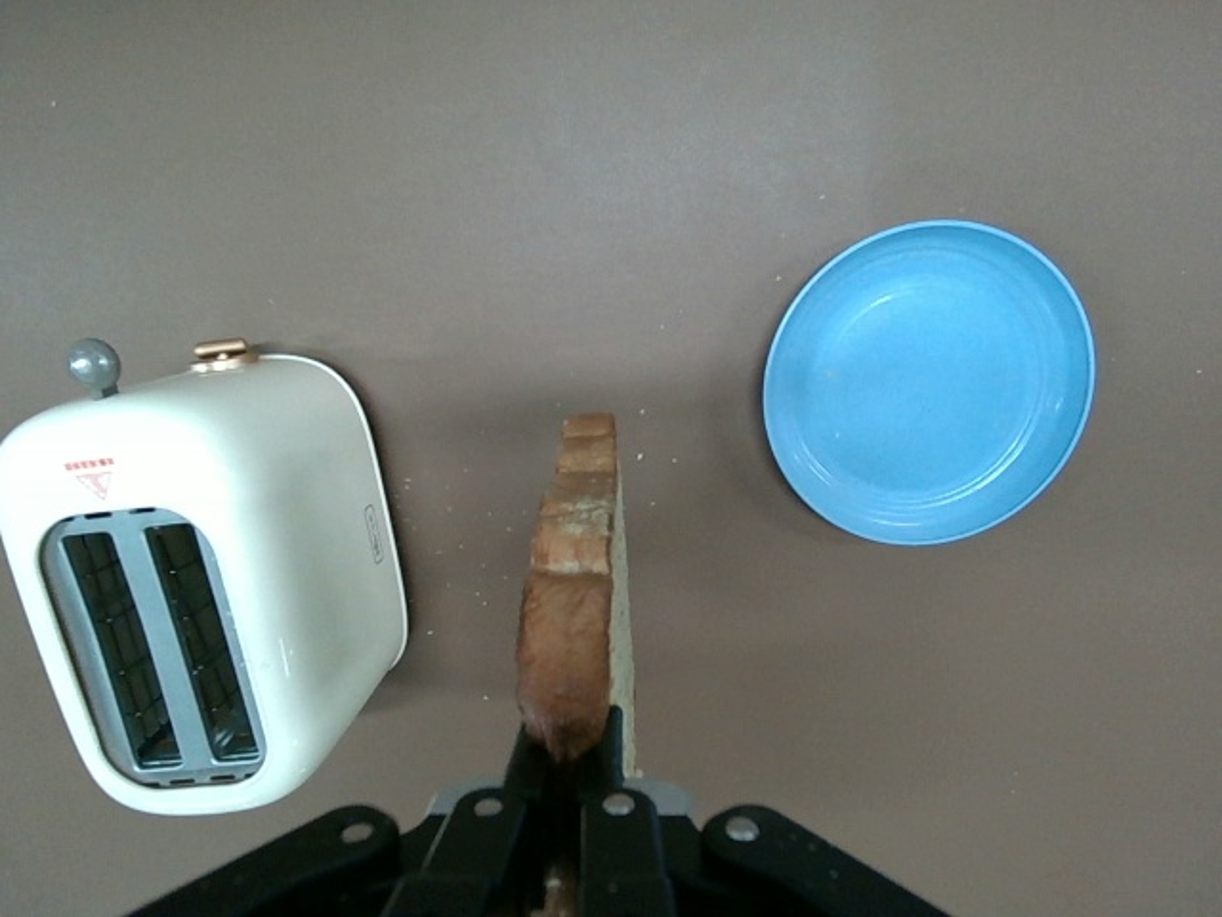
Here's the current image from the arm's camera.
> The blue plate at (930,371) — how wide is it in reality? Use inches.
7.8 inches
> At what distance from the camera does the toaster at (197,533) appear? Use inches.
13.6 inches
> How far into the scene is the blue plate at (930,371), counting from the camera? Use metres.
0.462 metres
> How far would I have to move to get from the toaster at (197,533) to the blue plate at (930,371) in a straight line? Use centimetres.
42.0 centimetres
